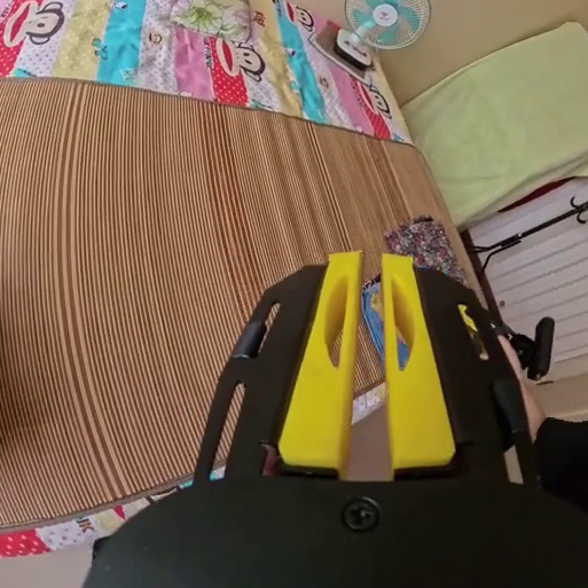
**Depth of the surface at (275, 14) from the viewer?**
around 1006 millimeters

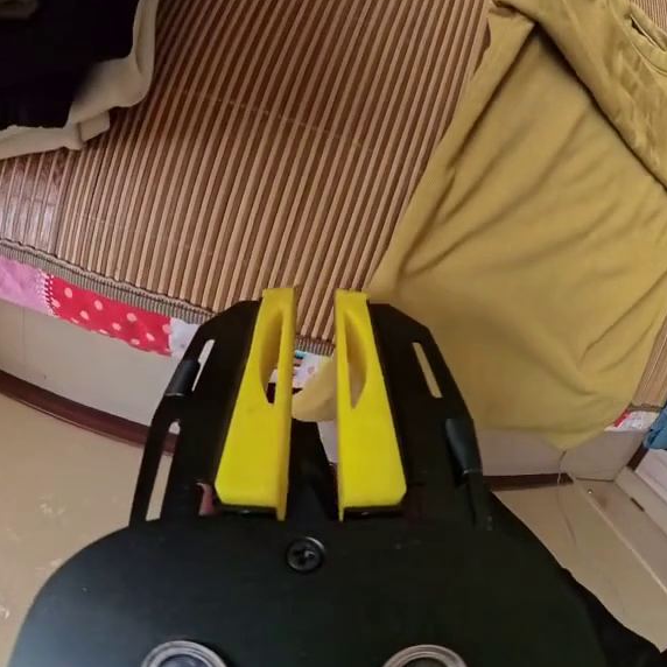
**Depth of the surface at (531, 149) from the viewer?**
around 281 millimeters

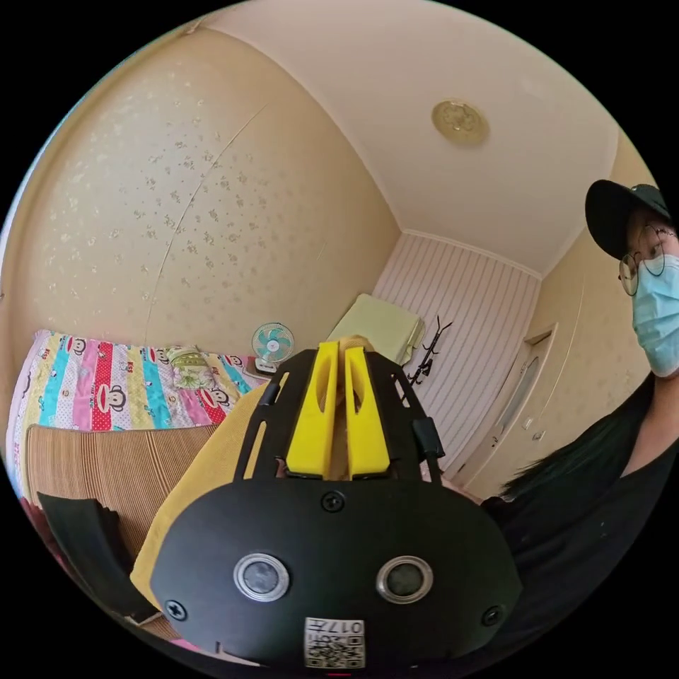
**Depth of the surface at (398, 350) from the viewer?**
around 2276 millimeters

